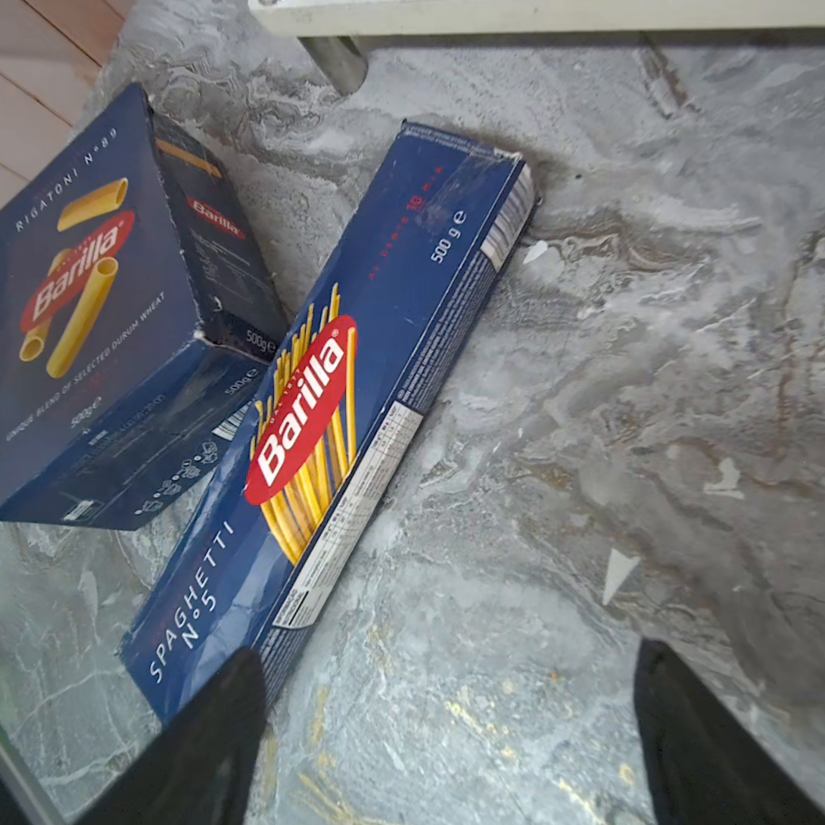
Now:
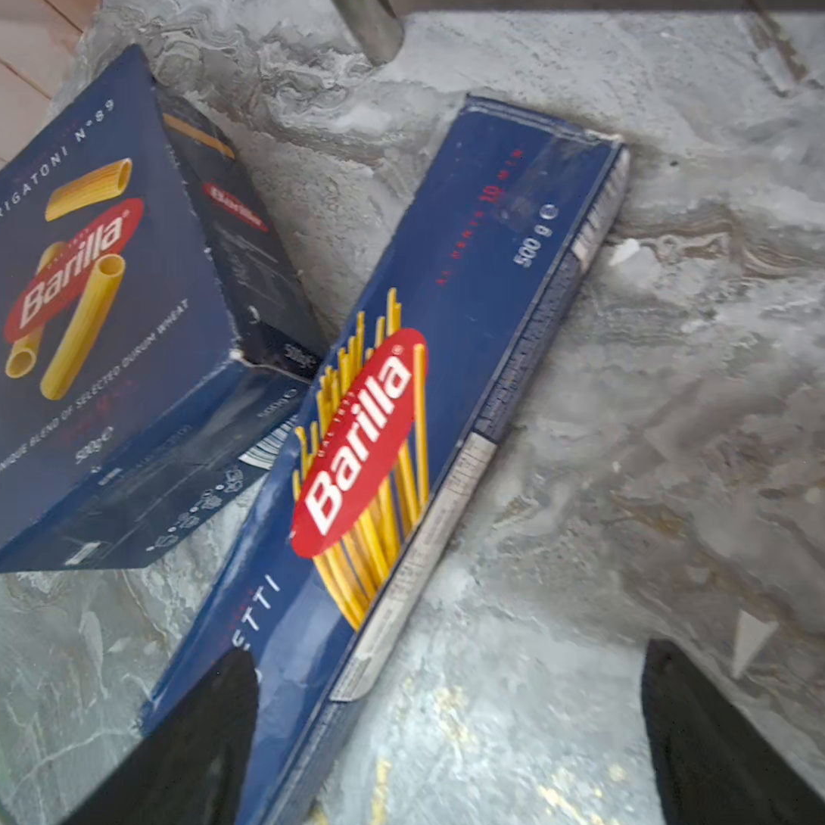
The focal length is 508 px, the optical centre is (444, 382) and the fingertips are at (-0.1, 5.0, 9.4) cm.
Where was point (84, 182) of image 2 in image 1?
[90, 198]
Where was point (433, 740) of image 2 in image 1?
[364, 667]
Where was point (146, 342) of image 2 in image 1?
[131, 328]
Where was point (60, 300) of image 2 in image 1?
[65, 296]
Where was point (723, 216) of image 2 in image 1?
[614, 220]
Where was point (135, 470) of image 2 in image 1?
[119, 433]
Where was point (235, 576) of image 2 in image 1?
[201, 527]
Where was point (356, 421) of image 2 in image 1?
[300, 392]
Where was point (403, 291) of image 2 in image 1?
[342, 284]
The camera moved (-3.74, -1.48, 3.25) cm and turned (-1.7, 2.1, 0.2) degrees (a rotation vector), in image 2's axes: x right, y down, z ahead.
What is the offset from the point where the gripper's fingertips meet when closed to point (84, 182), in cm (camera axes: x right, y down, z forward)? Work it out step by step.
In image 1: (90, 198)
Lens distortion: small
Without the rotation = (90, 198) rotated by (1.7, -2.1, -0.2) degrees = (57, 177)
Parallax in x = 57 - 84 = -27 px
Pixels from centre = 57 - 444 = -387 px
Depth = (focal length * move right - pixels from centre * move ahead) / parallax = (508 * (-3.74) - (-387) * 3.25) / (-27) = (-1899.92 - (-1257.75)) / (-27) = -642.17 / (-27) = 23.8 cm
Right of the camera ~ -16.9 cm
Down from the camera ~ -8.8 cm
From the fingertips = (right, down, depth) - fingertips = (-16.9, -8.8, 23.8) - (-0.1, 5.0, 9.4) = (-16.8, -13.8, 14.4) cm
Between the fingers? no
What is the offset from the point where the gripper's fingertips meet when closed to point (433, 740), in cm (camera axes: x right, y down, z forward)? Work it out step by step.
In image 1: (364, 667)
Lens distortion: small
Without the rotation = (364, 667) rotated by (1.7, -2.1, -0.2) degrees = (347, 650)
Parallax in y = 650 - 740 = -90 px
Pixels from centre = 650 - 382 = 268 px
Depth = (focal length * move down - pixels from centre * move ahead) / parallax = (508 * (-1.48) - 268 * 3.25) / (-90) = (-751.84 - 871) / (-90) = -1622.84 / (-90) = 18.0 cm
Right of the camera ~ -0.3 cm
Down from the camera ~ 11.9 cm
From the fingertips = (right, down, depth) - fingertips = (-0.3, 11.9, 18.0) - (-0.1, 5.0, 9.4) = (-0.2, 6.9, 8.6) cm
Between the fingers? no
